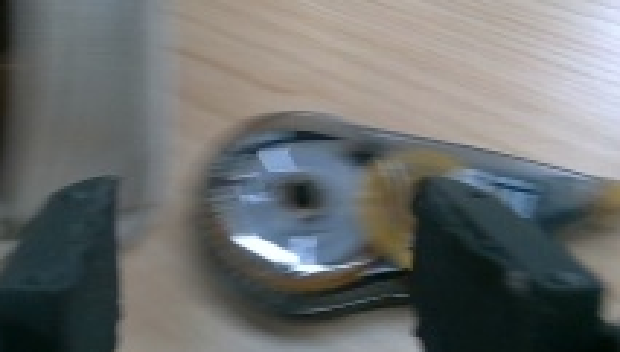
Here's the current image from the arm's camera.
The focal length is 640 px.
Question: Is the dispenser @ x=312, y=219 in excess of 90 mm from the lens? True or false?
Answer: true

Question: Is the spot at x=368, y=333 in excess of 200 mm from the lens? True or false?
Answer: false

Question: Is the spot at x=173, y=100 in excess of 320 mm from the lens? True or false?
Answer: false

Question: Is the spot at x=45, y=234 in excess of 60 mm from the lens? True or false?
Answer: true

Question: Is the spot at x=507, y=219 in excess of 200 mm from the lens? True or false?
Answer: false

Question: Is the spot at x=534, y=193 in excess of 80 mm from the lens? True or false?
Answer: true

